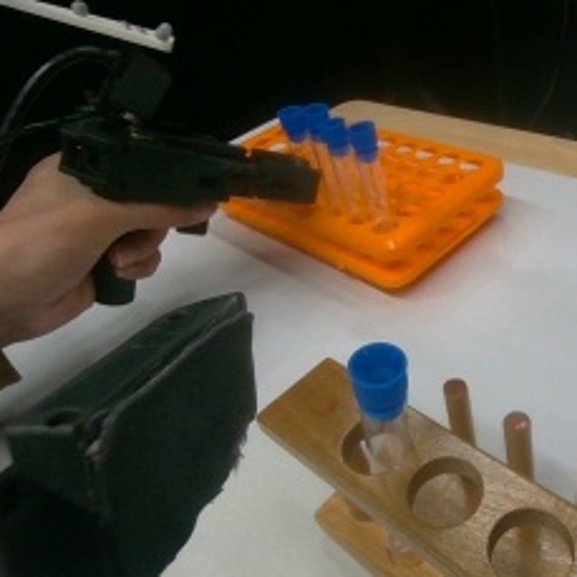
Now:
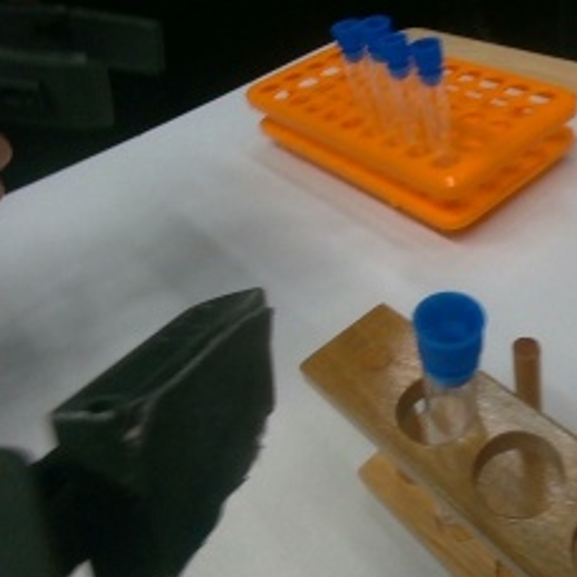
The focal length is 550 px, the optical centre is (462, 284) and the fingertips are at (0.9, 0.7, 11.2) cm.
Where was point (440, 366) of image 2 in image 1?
[373, 404]
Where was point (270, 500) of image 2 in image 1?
[233, 551]
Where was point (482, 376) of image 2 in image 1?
[412, 411]
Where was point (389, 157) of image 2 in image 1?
[334, 225]
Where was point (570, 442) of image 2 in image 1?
[488, 462]
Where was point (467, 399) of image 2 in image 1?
[401, 433]
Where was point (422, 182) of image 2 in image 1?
[365, 246]
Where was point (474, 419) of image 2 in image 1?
[408, 450]
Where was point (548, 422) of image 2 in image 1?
[469, 446]
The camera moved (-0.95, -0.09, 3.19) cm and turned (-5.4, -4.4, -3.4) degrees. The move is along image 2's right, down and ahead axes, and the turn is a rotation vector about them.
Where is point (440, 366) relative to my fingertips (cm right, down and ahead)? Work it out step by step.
Same point in image 1: (373, 404)
Lens distortion: small
With the camera's turn undone = (373, 404) rotated by (5.4, 4.4, 3.4) degrees = (412, 346)
Shift in x = 412 - 440 = -28 px
Pixels from centre = 412 - 462 = -50 px
Depth = (focal length · move right - pixels from centre · move ahead) / shift = (550 · (-0.95) - (-50) · 3.19) / (-28) = (-522.5 - (-159.5)) / (-28) = -363 / (-28) = 13.0 cm
Right of the camera = (x - centre x) · depth / focal length = (440 - 462) · 13.0 / 550 = -0.5 cm
Down from the camera = (y - centre y) · depth / focal length = (366 - 284) · 13.0 / 550 = 1.9 cm
From the fingertips = (right, down, depth) - fingertips = (-0.5, 1.9, 13.0) - (0.9, 0.7, 11.2) = (-1.4, 1.2, 1.8) cm
Would closing now pinch that exact spot? maybe
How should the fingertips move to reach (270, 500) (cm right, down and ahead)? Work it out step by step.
Same point in image 1: (233, 551)
Lens distortion: small
With the camera's turn undone = (233, 551) rotated by (5.4, 4.4, 3.4) degrees = (276, 471)
Shift in y = 471 - 500 = -29 px
Pixels from centre = 471 - 284 = 187 px
Depth = (focal length · move down - pixels from centre · move ahead) / shift = (550 · (-0.09) - 187 · 3.19) / (-29) = (-49.5 - 596.53) / (-29) = -646.03 / (-29) = 22.3 cm
Right of the camera = (x - centre x) · depth / focal length = (270 - 462) · 22.3 / 550 = -7.8 cm
Down from the camera = (y - centre y) · depth / focal length = (500 - 284) · 22.3 / 550 = 8.8 cm
From the fingertips = (right, down, depth) - fingertips = (-7.8, 8.8, 22.3) - (0.9, 0.7, 11.2) = (-8.7, 8.1, 11.1) cm
Would closing now pinch that exact spot? no
